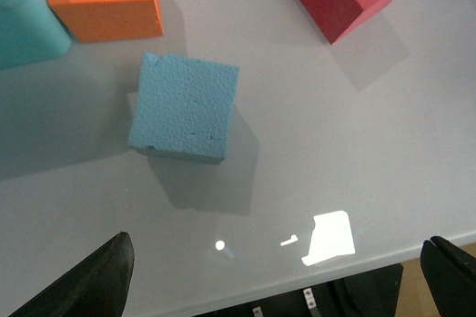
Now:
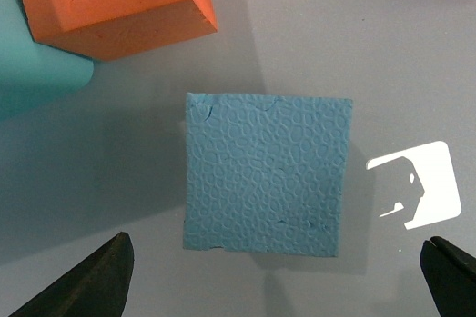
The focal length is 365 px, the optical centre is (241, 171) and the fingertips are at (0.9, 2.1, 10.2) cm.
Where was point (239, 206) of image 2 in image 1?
[167, 121]
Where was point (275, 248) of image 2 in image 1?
[187, 150]
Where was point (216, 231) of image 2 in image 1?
[151, 135]
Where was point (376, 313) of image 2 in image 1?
[256, 245]
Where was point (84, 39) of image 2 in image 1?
[78, 14]
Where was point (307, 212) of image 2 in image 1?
[208, 128]
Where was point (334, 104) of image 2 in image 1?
[229, 68]
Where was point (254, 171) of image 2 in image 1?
[179, 101]
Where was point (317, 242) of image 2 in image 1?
[213, 148]
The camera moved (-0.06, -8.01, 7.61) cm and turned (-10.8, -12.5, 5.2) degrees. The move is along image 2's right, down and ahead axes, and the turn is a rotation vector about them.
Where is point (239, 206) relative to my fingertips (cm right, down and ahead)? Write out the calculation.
In image 1: (167, 121)
Lens distortion: small
Without the rotation = (167, 121) rotated by (10.8, 12.5, -5.2) degrees = (239, 53)
Parallax in y = 53 − 206 = -153 px
Pixels from centre = 53 − 171 = -118 px
Depth = (focal length × move down − pixels from centre × move ahead) ÷ parallax = (365 × (-8.01) − (-118) × 7.61) ÷ (-153) = (-2923.65 − (-897.98)) ÷ (-153) = -2025.67 ÷ (-153) = 13.2 cm
Right of the camera = (x − centre x) × depth ÷ focal length = (239 − 241) × 13.2 ÷ 365 = -0.1 cm
Down from the camera = (y − centre y) × depth ÷ focal length = (206 − 171) × 13.2 ÷ 365 = 1.3 cm
From the fingertips = (right, down, depth) − fingertips = (-0.1, 1.3, 13.2) − (0.9, 2.1, 10.2) = (-1.0, -0.8, 3.0) cm
Between the fingers? no
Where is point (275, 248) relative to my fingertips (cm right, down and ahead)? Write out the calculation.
In image 1: (187, 150)
Lens distortion: small
Without the rotation = (187, 150) rotated by (10.8, 12.5, -5.2) degrees = (262, 81)
Parallax in y = 81 − 248 = -167 px
Pixels from centre = 81 − 171 = -90 px
Depth = (focal length × move down − pixels from centre × move ahead) ÷ parallax = (365 × (-8.01) − (-90) × 7.61) ÷ (-167) = (-2923.65 − (-684.9)) ÷ (-167) = -2238.75 ÷ (-167) = 13.4 cm
Right of the camera = (x − centre x) × depth ÷ focal length = (275 − 241) × 13.4 ÷ 365 = 1.2 cm
Down from the camera = (y − centre y) × depth ÷ focal length = (248 − 171) × 13.4 ÷ 365 = 2.8 cm
From the fingertips = (right, down, depth) − fingertips = (1.2, 2.8, 13.4) − (0.9, 2.1, 10.2) = (0.3, 0.7, 3.2) cm
Between the fingers? no
